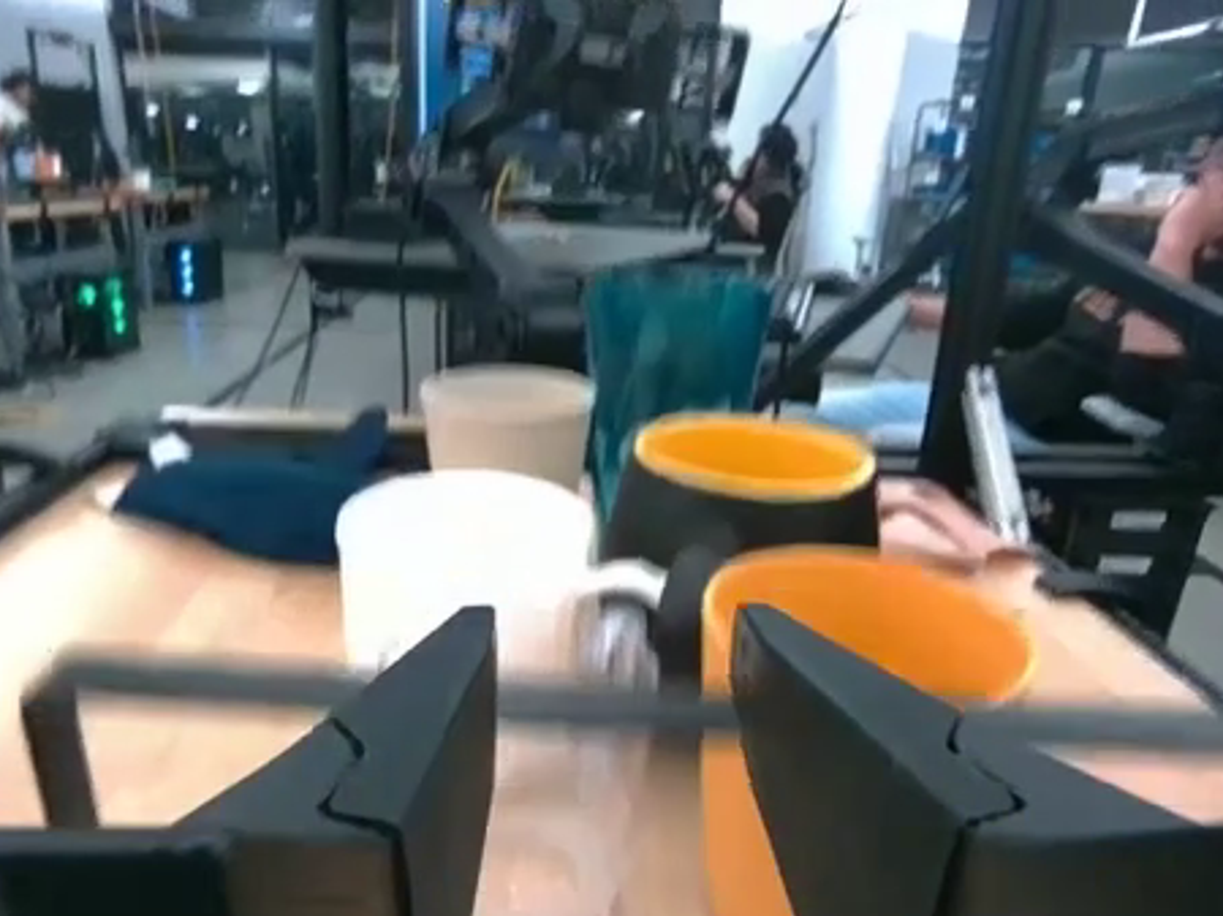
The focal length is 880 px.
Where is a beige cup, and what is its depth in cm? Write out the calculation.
Pixel: (509, 409)
Edge pixels: (421, 408), (586, 431)
Apparent size = √((586 − 421)² + (431 − 408)²) = 167 px
True size ≈ 7.6 cm
Depth = focal length × true size / apparent size = 880 × 7.6 / 167 = 40.0 cm
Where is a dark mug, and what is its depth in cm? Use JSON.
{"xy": [792, 498], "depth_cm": 29.2}
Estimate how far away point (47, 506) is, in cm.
67.0
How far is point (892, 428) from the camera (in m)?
0.911
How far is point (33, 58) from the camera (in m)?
4.307
